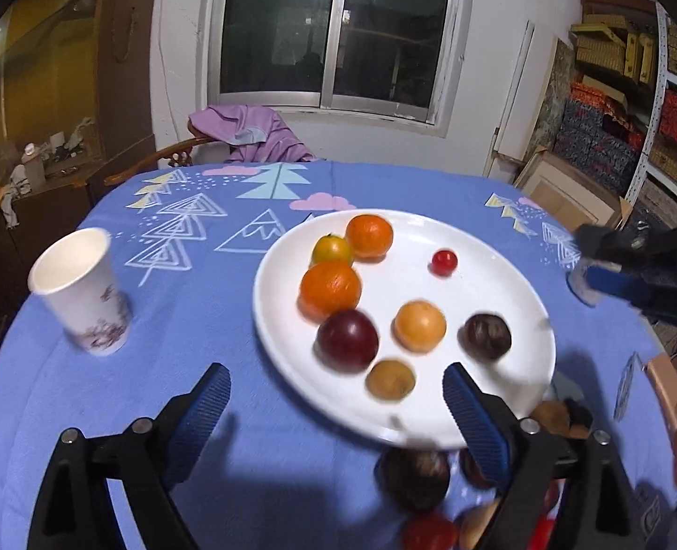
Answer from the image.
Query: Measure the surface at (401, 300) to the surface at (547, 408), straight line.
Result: 15.5cm
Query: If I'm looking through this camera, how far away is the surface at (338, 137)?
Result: 121.6cm
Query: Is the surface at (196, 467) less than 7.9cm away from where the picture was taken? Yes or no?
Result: no
